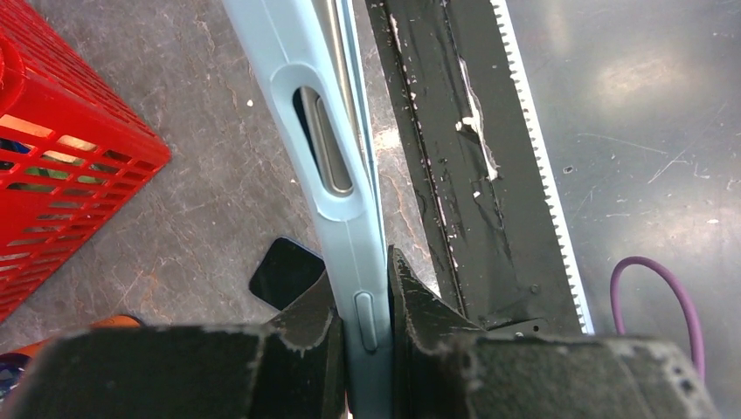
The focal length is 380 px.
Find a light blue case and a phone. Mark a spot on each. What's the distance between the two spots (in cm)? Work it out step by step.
Light blue case: pixel (276, 24), depth ≈ 5.1 cm
Phone: pixel (289, 271), depth ≈ 39.8 cm
Difference across the image ≈ 11.9 cm
Depth difference = 39.8 − 5.1 = 34.7 cm
Distance = √(difference across the image² + depth difference²) = √(11.9² + 34.7²) = 36.7 cm
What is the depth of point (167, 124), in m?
0.41
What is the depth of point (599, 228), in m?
0.40
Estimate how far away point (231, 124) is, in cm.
41.2
